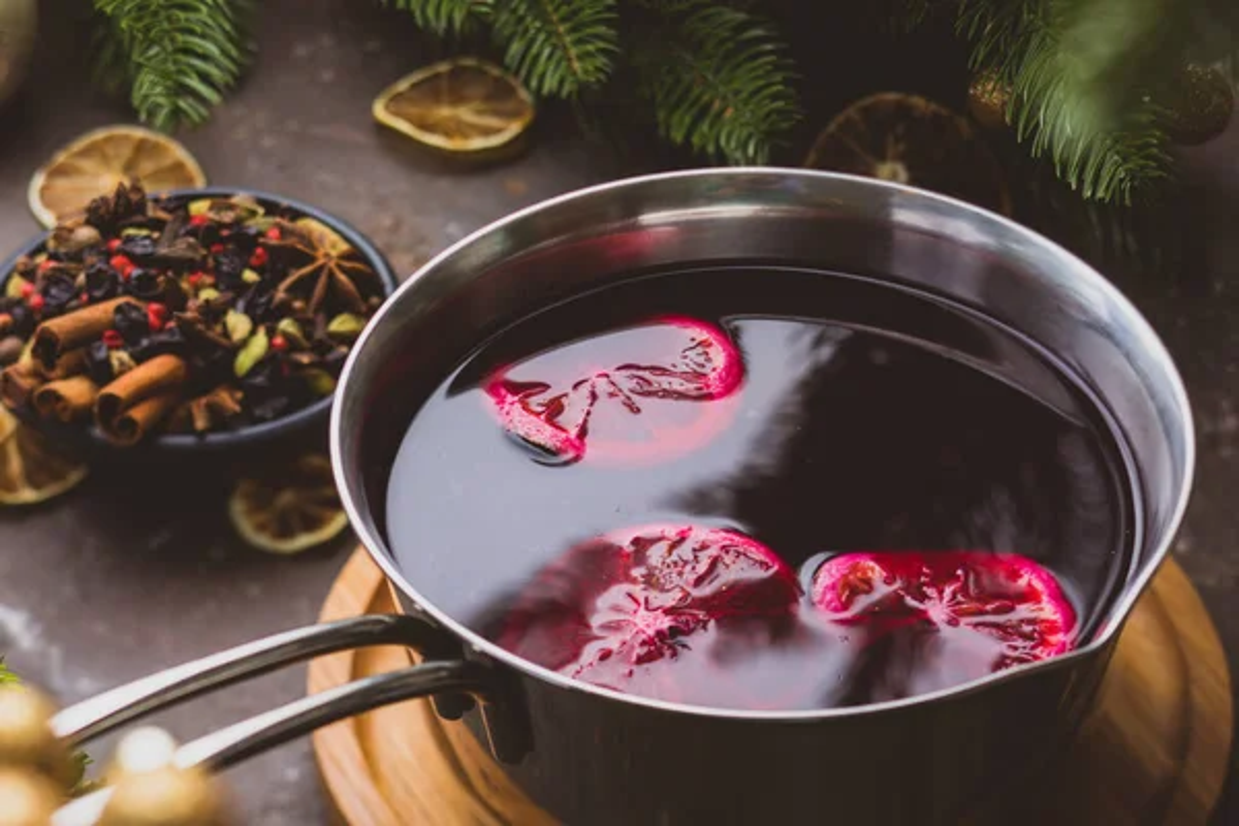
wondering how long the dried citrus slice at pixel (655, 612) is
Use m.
around 0.06 metres

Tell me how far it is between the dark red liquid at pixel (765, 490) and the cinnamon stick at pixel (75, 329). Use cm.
around 20 centimetres

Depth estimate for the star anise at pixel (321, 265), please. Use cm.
around 59 centimetres

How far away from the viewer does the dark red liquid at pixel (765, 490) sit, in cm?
around 47 centimetres

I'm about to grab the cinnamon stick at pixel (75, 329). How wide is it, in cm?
around 1 centimetre

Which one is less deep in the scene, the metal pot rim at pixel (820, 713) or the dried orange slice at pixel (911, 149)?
the metal pot rim

